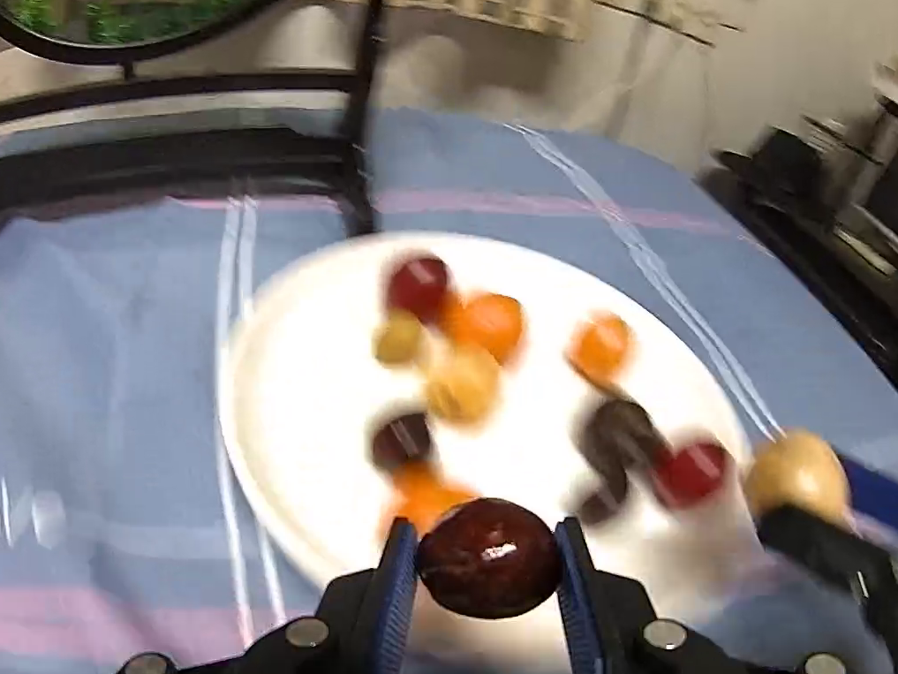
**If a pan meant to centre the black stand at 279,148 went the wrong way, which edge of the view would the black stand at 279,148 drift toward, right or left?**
left

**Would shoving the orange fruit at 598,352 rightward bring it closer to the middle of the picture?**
no

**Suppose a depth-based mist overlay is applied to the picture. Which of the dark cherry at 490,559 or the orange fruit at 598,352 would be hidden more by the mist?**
the orange fruit

